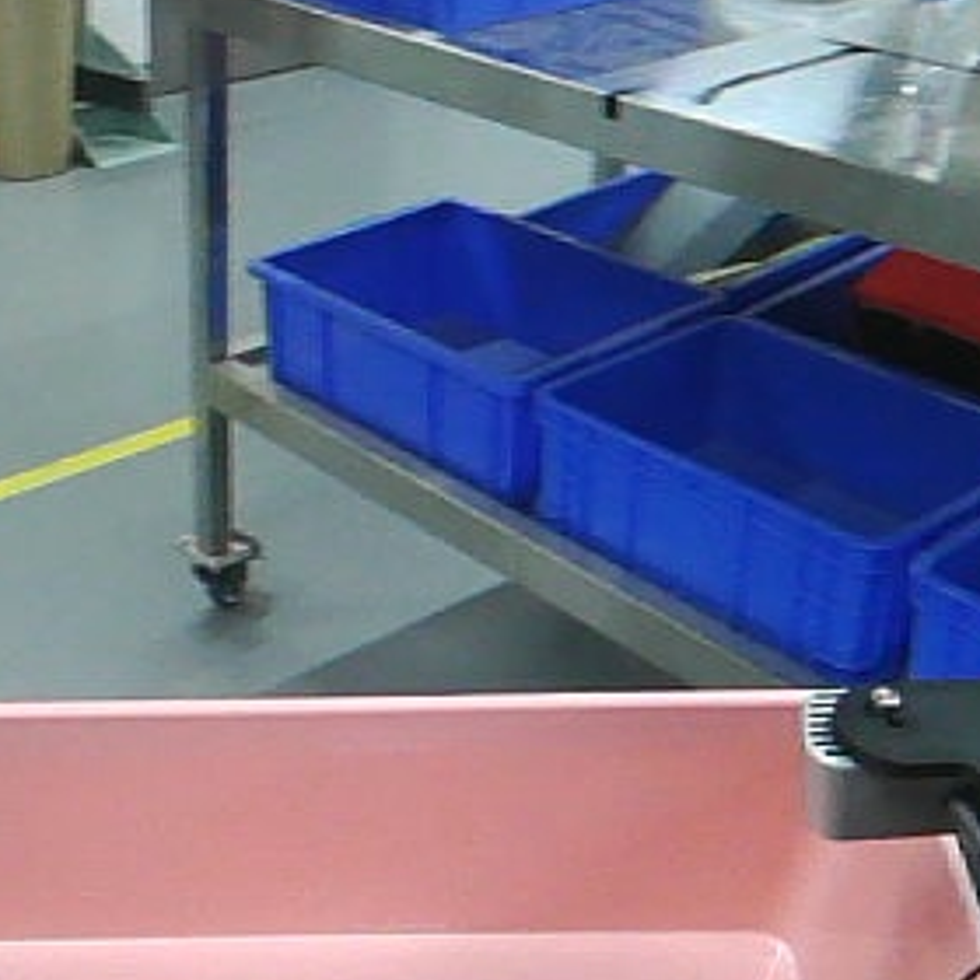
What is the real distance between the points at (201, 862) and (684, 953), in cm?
14.7
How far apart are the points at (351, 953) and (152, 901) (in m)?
0.06
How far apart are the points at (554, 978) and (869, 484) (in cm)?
149.8
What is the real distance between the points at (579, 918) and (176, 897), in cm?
11.8
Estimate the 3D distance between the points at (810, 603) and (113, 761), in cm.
129.6
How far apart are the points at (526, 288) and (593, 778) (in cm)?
184.4
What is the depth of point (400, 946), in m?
0.50
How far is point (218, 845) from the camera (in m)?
0.47
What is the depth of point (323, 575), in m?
2.46
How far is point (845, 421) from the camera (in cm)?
188.7
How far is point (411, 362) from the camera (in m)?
2.02
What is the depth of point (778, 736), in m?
0.46
